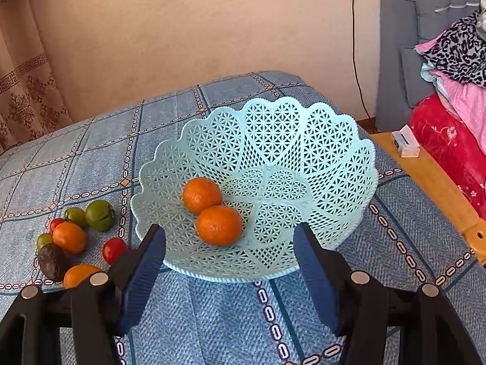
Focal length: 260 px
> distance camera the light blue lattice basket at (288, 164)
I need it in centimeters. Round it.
Roughly 28 centimeters.
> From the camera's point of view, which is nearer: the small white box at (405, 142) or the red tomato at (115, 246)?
The red tomato.
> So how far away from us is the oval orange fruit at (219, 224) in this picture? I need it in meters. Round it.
Roughly 0.20 meters.
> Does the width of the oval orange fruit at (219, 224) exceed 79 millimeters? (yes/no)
No.
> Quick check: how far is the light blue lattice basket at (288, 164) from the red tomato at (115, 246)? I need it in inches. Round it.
Roughly 8 inches.
